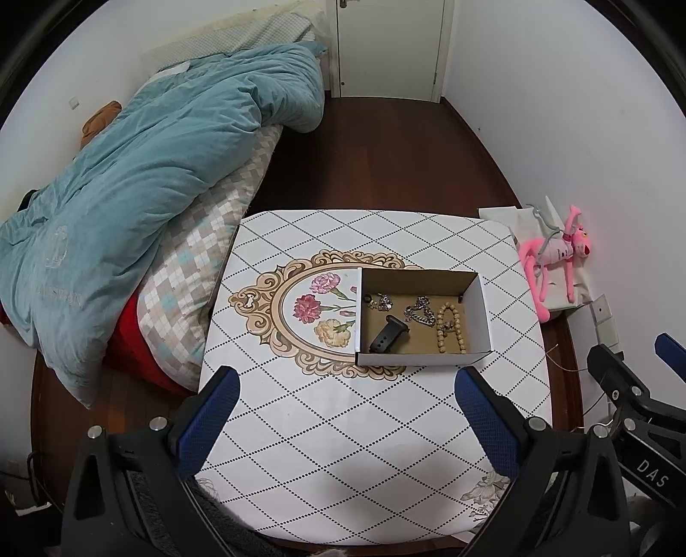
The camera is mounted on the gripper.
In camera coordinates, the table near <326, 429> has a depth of 12.6 inches.
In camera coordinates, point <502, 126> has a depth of 40.4 inches.
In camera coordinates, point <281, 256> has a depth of 17.8 inches.
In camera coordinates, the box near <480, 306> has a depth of 13.2 inches.
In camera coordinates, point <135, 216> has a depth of 12.7 inches.
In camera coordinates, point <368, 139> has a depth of 55.5 inches.
